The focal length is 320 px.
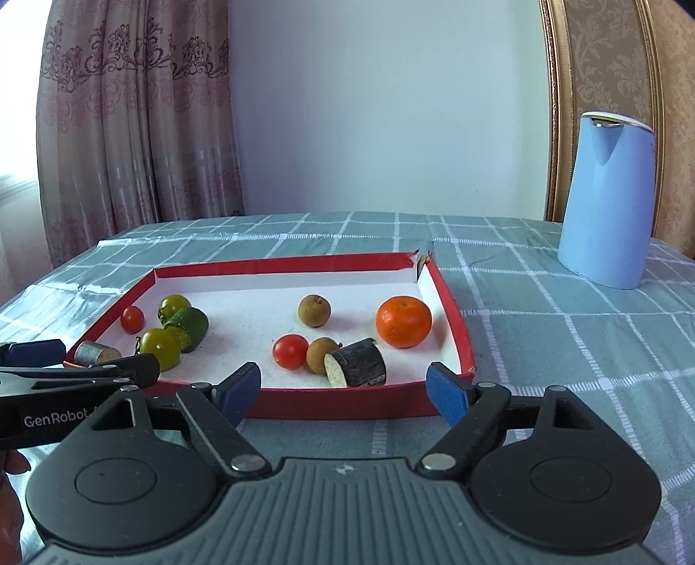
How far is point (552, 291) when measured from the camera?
0.33m

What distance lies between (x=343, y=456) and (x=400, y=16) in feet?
4.06

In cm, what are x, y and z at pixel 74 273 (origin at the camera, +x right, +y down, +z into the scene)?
(-52.0, -3.3, 46.2)

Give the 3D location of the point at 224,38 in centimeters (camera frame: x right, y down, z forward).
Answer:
(-52.9, -110.5, 103.2)

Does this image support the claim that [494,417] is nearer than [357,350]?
Yes

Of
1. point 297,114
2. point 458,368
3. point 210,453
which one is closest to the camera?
point 210,453

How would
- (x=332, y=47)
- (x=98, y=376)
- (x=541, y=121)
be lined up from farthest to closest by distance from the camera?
1. (x=332, y=47)
2. (x=541, y=121)
3. (x=98, y=376)

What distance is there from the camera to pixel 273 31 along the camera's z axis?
982mm

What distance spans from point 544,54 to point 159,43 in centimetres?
128.0

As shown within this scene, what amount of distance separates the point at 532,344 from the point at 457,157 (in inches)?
35.95

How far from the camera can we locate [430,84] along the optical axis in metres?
0.91

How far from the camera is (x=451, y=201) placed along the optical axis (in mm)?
1059

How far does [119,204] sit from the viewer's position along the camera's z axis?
0.83 metres

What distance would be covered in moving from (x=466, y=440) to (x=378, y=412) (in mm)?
132

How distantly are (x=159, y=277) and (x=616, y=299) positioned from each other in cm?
57.2

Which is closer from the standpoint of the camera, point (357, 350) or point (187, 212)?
point (357, 350)

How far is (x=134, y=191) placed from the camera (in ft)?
2.84

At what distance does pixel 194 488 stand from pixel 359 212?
63.9 cm

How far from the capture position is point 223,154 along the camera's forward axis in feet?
4.20

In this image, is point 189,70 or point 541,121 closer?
point 541,121

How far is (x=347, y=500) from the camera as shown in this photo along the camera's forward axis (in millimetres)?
47

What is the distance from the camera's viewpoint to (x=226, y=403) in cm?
9.2

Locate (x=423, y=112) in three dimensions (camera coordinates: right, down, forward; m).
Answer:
(0.265, -0.600, 0.958)
